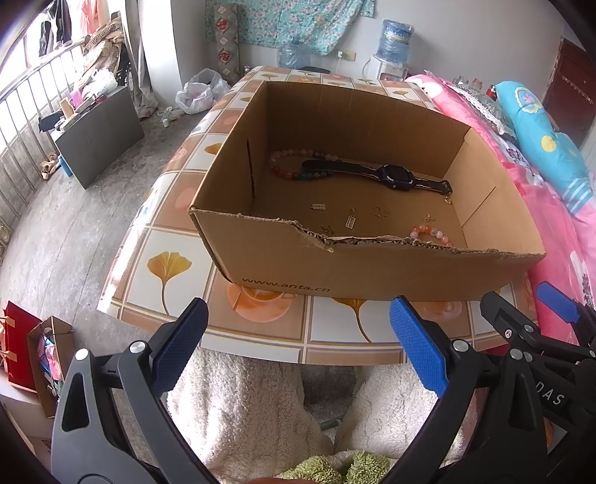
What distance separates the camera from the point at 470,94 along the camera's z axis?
48.6 centimetres

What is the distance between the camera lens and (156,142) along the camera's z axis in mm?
1109

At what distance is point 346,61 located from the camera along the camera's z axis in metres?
1.503

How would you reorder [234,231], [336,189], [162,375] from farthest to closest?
1. [336,189]
2. [234,231]
3. [162,375]

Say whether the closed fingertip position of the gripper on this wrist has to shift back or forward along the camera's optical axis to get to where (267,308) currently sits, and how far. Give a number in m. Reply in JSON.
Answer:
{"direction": "forward", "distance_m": 0.069}

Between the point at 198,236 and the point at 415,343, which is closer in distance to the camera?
the point at 415,343

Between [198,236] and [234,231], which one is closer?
[234,231]

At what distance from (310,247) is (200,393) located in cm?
17.4

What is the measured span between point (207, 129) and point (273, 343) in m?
0.359

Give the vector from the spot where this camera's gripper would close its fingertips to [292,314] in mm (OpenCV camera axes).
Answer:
(-6, 35, 69)

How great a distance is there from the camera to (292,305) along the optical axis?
8.02 inches

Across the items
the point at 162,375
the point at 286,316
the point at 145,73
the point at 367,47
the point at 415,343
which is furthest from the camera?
the point at 367,47

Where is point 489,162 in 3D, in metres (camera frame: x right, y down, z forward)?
(0.241, -0.096, 0.205)

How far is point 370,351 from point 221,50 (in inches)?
79.51

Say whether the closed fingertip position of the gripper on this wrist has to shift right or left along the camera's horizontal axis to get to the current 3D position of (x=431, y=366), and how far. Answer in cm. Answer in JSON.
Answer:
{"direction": "right", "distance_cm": 4.8}

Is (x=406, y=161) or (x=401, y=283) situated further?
(x=406, y=161)

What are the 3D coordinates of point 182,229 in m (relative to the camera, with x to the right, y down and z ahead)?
(-0.134, -0.009, 0.237)

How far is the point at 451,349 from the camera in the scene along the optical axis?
61 millimetres

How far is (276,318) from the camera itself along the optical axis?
7.70 inches

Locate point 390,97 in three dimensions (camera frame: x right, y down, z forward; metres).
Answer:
(0.116, -0.178, 0.236)

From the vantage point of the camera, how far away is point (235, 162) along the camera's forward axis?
176 mm

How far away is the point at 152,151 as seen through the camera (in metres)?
1.061

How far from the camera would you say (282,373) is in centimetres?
20.7

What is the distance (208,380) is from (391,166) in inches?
13.56

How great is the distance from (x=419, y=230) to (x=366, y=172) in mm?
106

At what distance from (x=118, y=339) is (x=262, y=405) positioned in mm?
731

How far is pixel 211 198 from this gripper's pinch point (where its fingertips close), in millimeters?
83
